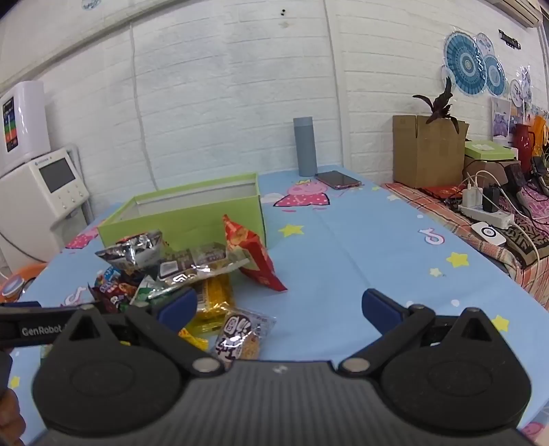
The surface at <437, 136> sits 72.2 cm from the camera.
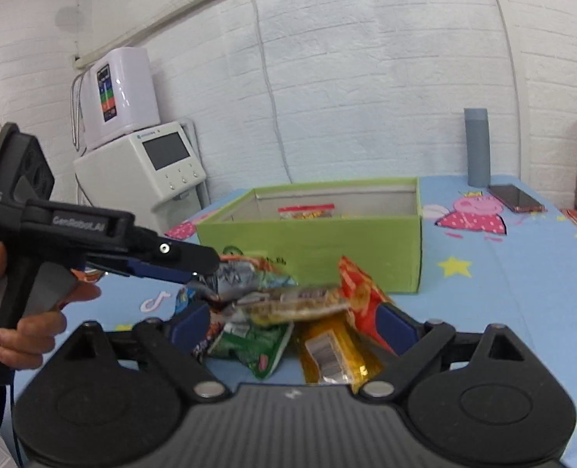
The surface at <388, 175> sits 73.7 cm from the camera.
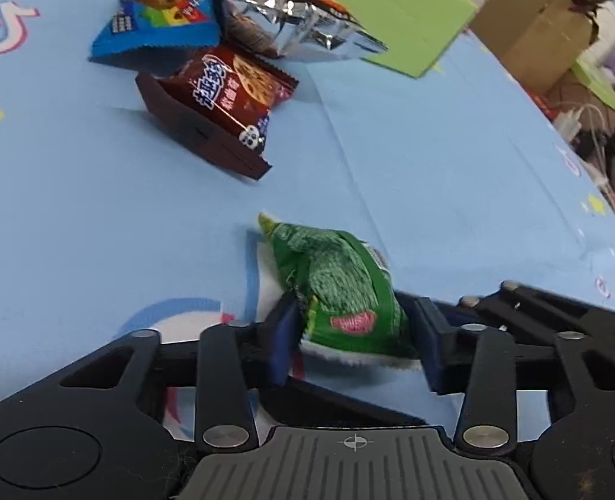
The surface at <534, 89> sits 98.2 cm from the camera.
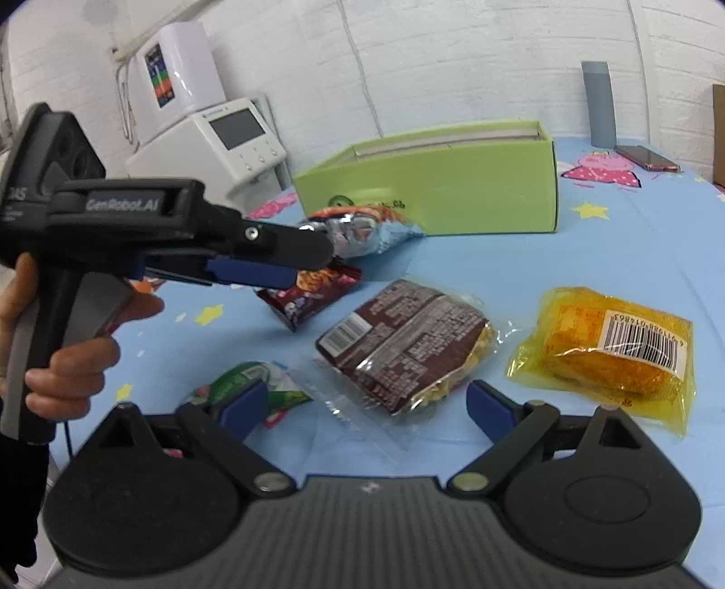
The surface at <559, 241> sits 27.7 cm from the camera.
